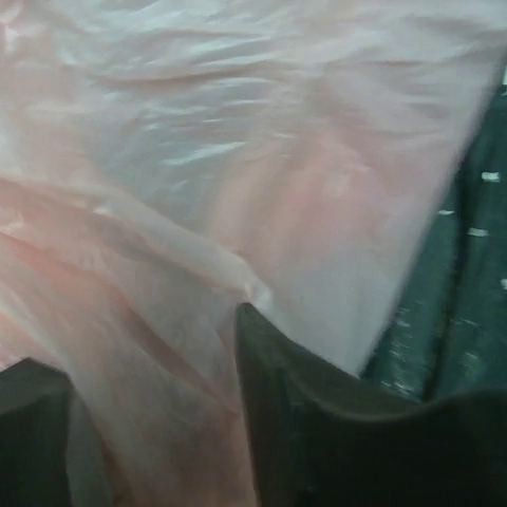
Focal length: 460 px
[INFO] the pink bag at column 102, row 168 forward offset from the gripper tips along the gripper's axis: 7.4 centimetres
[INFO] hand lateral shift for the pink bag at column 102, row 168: 3.4 centimetres left
